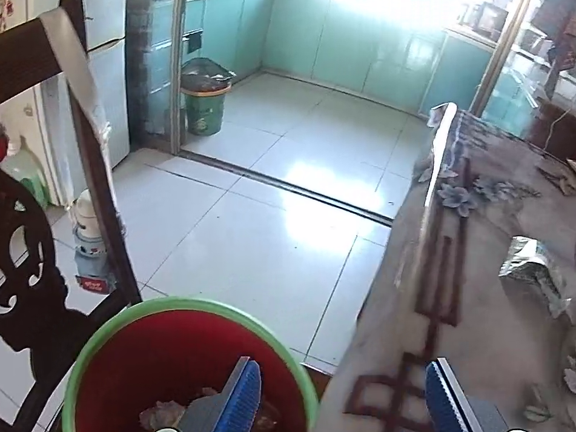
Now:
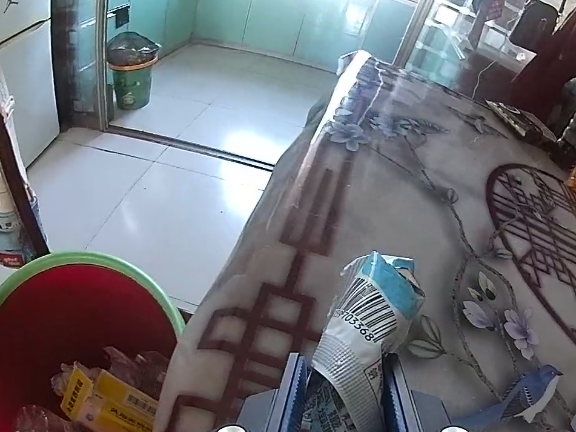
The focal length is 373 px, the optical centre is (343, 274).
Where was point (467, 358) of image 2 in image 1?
[568, 421]
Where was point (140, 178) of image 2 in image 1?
[212, 206]
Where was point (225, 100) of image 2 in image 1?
[296, 134]
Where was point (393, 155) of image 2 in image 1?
[498, 221]
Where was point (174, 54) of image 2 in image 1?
[244, 81]
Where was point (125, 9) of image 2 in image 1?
[198, 35]
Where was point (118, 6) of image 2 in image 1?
[191, 31]
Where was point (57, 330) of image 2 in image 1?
[157, 369]
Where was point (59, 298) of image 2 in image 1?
[165, 339]
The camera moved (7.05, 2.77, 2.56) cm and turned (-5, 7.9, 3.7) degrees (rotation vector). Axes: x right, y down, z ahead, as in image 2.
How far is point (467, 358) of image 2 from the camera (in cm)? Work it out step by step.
Match in image 1: (568, 421)
Lens distortion: too large to triangulate
Depth ≈ 28.7 cm
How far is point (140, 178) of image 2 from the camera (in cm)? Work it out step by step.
Match in image 1: (212, 206)
Lens distortion: too large to triangulate
Depth ≈ 130.1 cm
